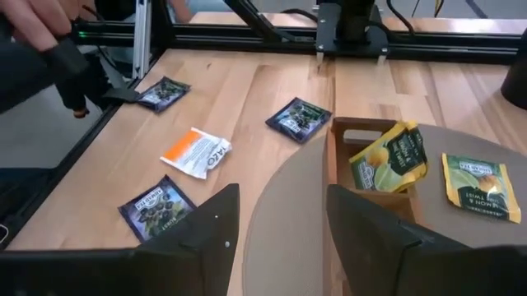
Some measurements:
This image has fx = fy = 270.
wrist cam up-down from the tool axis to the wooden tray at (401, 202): 8 cm down
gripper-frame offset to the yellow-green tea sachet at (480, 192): 23 cm right, 9 cm down and 16 cm forward
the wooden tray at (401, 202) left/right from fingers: 12 cm right
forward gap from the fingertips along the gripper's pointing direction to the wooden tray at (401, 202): 12 cm
